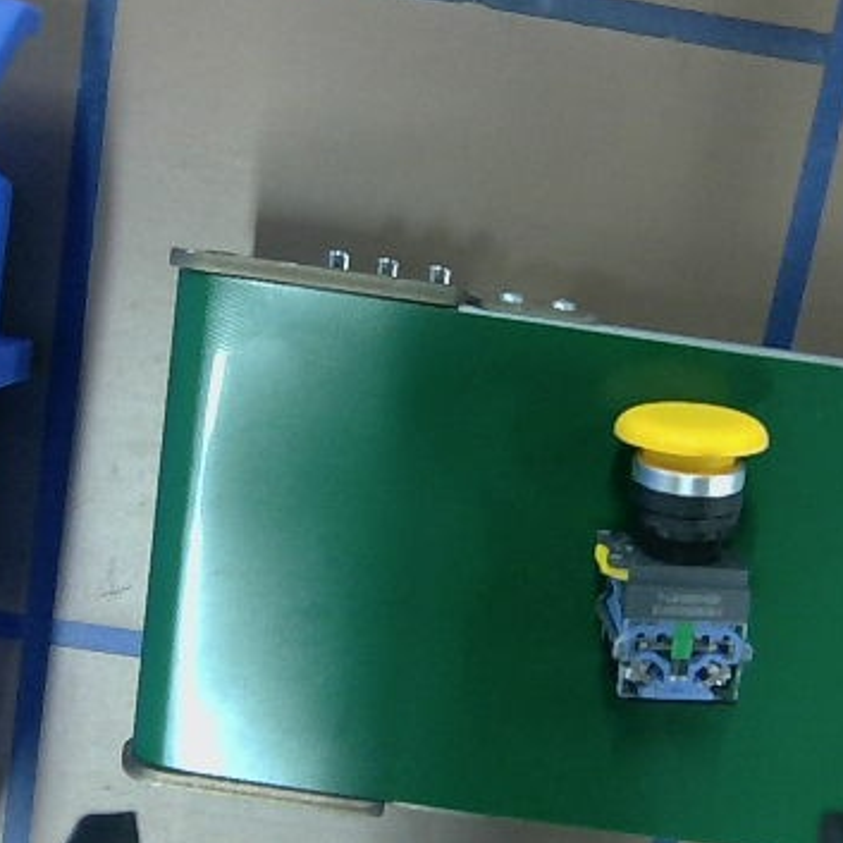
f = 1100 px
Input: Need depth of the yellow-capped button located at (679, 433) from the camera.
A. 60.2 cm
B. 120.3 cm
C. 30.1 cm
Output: C. 30.1 cm
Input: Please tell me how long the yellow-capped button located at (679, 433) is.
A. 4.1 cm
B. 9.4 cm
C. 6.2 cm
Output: A. 4.1 cm
